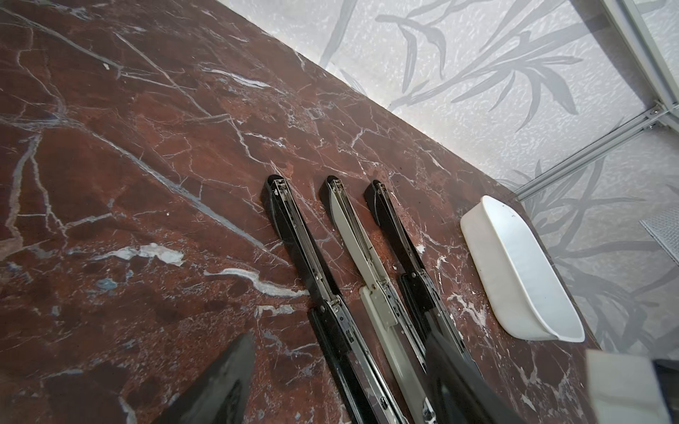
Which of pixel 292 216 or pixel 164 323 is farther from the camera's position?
pixel 292 216

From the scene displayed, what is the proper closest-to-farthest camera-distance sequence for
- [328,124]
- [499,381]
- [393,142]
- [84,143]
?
[84,143] → [499,381] → [328,124] → [393,142]

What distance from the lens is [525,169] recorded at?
808mm

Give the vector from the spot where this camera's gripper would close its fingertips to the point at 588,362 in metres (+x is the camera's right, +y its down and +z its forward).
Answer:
(0.116, 0.014, 0.015)

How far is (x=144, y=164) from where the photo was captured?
22.6 centimetres

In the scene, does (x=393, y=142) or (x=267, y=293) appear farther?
(x=393, y=142)

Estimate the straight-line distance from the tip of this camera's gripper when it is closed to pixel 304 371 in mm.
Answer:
143

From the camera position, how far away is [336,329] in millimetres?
215

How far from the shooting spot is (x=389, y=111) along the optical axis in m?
0.607

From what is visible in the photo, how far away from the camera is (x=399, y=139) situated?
551 mm

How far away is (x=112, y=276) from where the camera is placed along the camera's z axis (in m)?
0.174

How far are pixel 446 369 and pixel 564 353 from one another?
23.33 inches

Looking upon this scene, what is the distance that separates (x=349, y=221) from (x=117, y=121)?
0.257m

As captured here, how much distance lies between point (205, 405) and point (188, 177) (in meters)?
0.229

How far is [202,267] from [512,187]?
1.008m

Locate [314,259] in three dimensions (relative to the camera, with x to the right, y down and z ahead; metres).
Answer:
(-0.024, 0.046, 0.241)

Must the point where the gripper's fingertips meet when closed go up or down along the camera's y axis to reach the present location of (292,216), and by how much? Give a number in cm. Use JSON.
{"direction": "up", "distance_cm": 4.5}

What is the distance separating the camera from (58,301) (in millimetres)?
154

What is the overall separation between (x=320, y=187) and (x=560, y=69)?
68.3cm

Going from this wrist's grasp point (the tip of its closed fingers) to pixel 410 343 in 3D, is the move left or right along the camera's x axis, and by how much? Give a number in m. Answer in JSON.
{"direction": "right", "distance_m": 0.074}

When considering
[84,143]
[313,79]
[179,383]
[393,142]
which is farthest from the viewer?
[393,142]

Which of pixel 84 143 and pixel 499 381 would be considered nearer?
pixel 84 143

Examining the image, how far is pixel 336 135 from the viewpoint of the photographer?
0.426m

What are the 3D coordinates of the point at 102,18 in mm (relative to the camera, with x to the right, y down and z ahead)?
(-284, -216, 286)

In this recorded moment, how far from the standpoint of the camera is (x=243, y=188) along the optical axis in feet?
0.885

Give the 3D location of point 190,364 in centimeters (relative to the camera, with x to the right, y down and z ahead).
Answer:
(-10.7, 10.4, 17.2)

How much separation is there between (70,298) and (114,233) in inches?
1.89
